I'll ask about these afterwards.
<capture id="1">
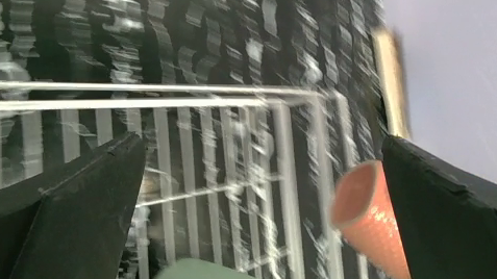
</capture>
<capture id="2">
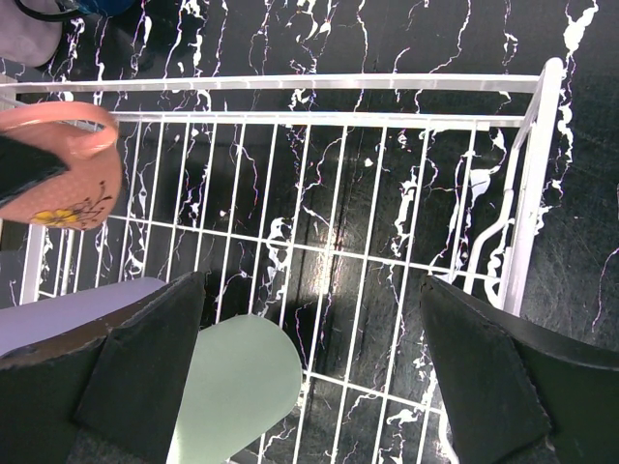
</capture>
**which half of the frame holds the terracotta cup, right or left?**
left

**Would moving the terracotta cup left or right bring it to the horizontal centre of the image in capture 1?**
left

